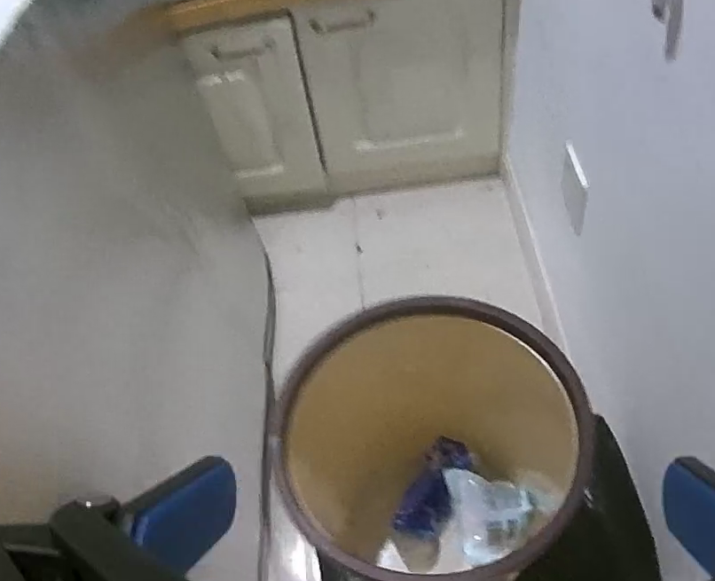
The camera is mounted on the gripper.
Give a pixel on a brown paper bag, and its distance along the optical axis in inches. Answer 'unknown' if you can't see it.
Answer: unknown
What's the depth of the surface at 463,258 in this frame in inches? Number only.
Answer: 49
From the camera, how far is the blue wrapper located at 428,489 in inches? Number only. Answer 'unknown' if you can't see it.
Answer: 26
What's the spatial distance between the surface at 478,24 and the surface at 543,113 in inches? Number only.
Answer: 8
